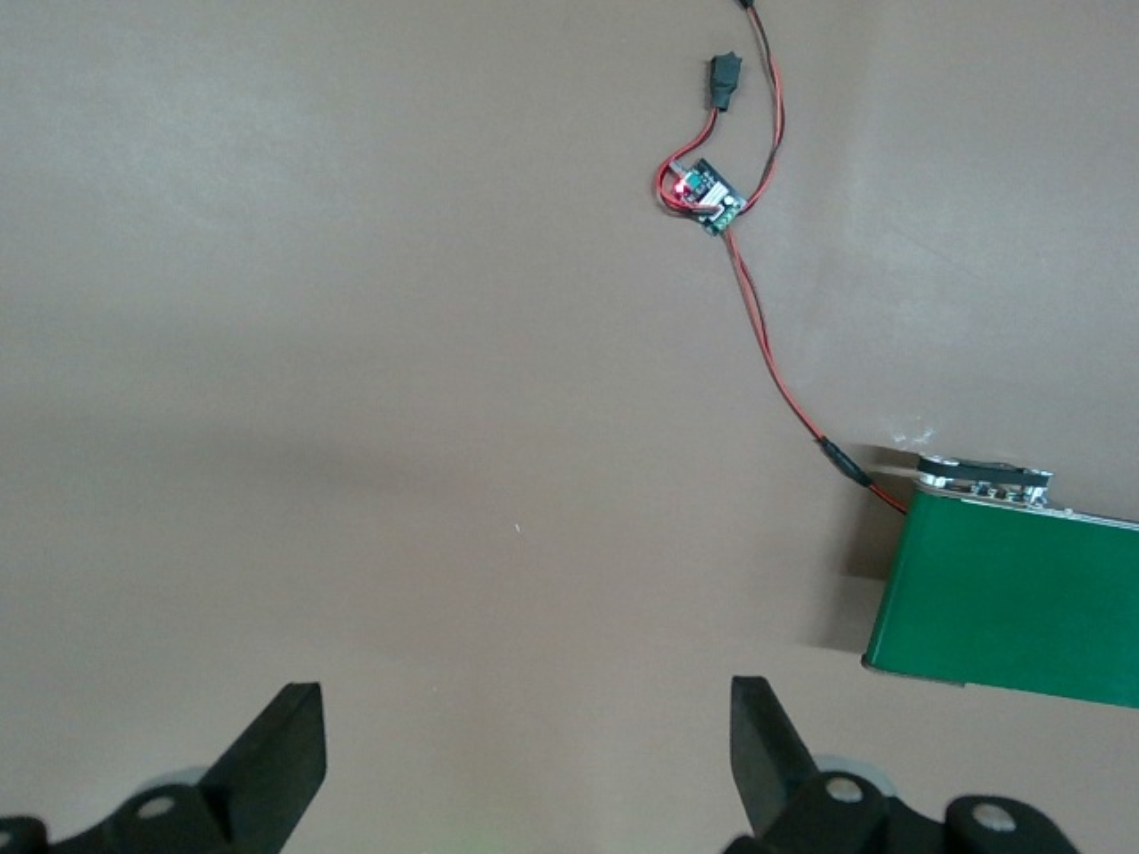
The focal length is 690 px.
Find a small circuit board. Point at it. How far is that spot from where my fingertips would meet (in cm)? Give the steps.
Where the fingertips would meet: pixel (531, 695), depth ≈ 16.4 cm
Small circuit board: pixel (702, 187), depth ≈ 52.2 cm
Ahead = object depth − fingertip depth = 52.2 − 16.4 = 35.8 cm
Right of the fingertips ≈ 10.7 cm
Down from the fingertips ≈ -25.0 cm
Total distance = √(ahead² + right² + down²) = √(35.8² + 10.7² + (-25.0)²) = 45.0 cm
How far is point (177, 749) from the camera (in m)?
0.628
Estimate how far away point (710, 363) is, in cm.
56.2
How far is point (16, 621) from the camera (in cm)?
59.7
